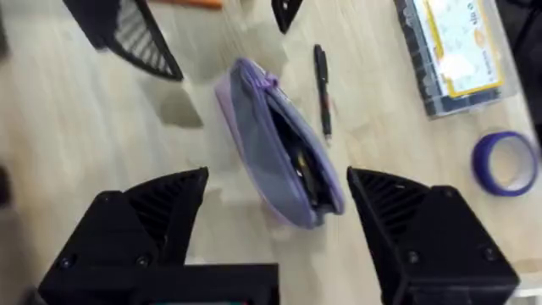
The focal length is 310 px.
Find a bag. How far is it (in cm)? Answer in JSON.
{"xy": [292, 174], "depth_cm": 31.9}
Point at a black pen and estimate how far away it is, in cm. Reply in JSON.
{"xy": [320, 62], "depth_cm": 42.9}
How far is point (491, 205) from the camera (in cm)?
47.1
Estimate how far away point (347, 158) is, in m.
0.433
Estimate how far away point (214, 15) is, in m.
0.419
